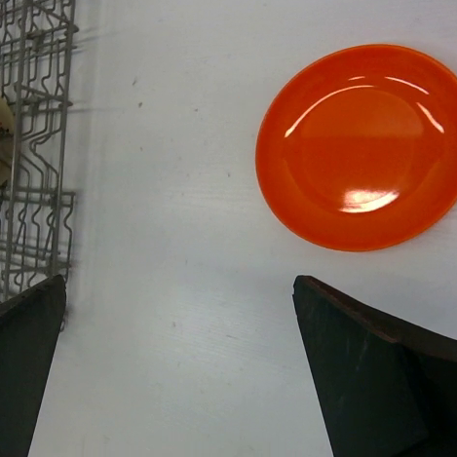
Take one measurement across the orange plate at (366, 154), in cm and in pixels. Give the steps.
Actual size ≈ 14.6 cm
Edges: (367, 45), (367, 249)
Size in pixels = 249 - 45 = 204 px
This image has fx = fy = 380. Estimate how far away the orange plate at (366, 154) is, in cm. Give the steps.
Distance = focal length × actual size / size in pixels = 380 × 14.6 / 204 = 27.2 cm
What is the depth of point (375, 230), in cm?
27.2
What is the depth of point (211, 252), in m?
0.356
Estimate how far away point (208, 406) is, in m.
0.357
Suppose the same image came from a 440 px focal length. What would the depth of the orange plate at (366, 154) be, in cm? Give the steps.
Distance = focal length × actual size / size in pixels = 440 × 14.6 / 204 = 31.5 cm
